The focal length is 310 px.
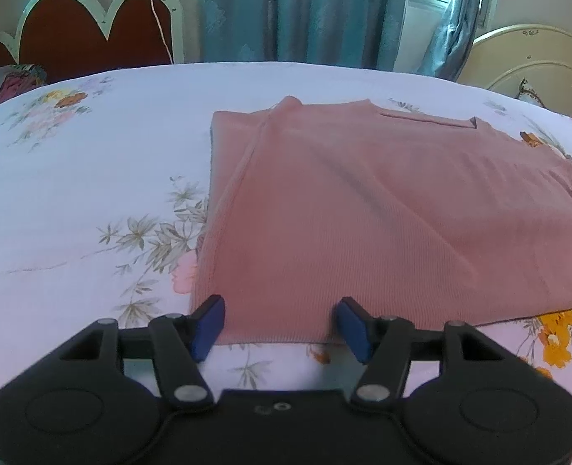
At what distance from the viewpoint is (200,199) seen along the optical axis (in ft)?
0.746

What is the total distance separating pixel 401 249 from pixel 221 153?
16.4cm

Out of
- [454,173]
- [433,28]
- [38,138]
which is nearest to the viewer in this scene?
[454,173]

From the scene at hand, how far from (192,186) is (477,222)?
22.6 cm

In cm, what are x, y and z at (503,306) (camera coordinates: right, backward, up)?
(14.3, -16.2, -4.8)

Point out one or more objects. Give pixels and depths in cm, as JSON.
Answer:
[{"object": "teal curtains", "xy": [303, 4], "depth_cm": 99.9}, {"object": "floral bedsheet", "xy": [62, 199], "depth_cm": 22.0}]

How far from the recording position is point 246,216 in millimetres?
196

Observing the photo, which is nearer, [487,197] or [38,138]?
[487,197]

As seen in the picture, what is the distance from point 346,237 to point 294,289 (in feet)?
0.160

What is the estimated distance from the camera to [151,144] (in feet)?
0.930

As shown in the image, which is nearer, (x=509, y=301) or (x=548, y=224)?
(x=509, y=301)

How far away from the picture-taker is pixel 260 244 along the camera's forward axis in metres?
0.184

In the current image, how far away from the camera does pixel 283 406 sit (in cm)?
5.9

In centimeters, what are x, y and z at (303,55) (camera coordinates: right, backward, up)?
(7.6, -116.5, 75.2)

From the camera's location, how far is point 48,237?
0.622 feet

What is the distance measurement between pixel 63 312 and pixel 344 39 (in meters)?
1.339

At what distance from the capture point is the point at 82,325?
0.147 meters

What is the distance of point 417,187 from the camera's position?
23.0 centimetres
